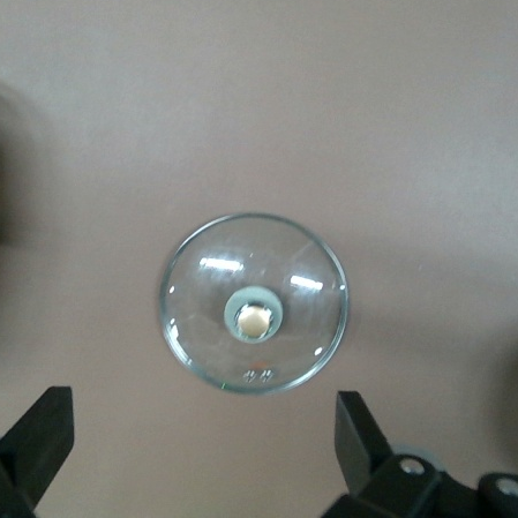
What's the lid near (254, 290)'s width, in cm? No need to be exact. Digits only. 24
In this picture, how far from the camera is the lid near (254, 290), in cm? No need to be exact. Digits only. 55
